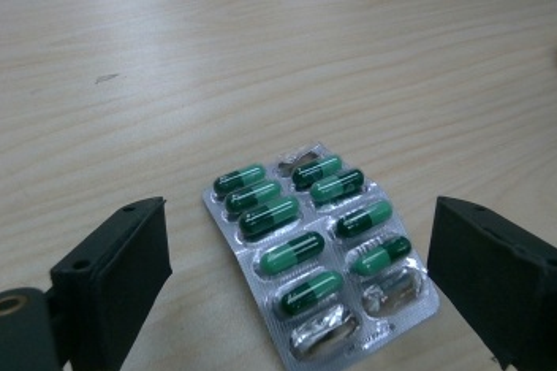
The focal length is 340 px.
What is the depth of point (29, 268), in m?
0.116
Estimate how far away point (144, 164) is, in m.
0.143
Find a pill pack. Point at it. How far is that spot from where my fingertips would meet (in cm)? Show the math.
Where the fingertips would meet: pixel (303, 210), depth ≈ 11.2 cm
Pill pack: pixel (306, 218), depth ≈ 12.3 cm
Forward = object depth − fingertip depth = 12.3 − 11.2 = 1.1 cm
Right of the fingertips ≈ 0.2 cm
Down from the fingertips ≈ 0.3 cm
Total distance = √(forward² + right² + down²) = √(1.1² + 0.2² + 0.3²) = 1.2 cm
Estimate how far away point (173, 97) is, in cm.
16.5
